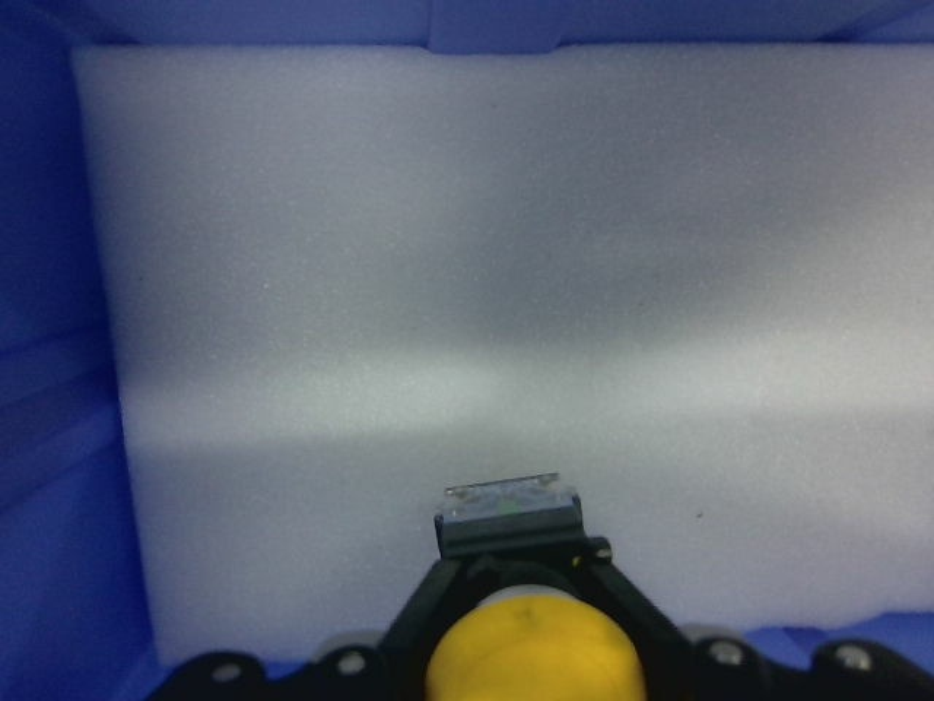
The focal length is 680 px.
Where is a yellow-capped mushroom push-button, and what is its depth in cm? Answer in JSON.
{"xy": [533, 660], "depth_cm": 11.3}
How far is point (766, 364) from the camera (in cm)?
19.8
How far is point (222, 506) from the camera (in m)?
0.194
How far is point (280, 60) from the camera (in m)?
0.175
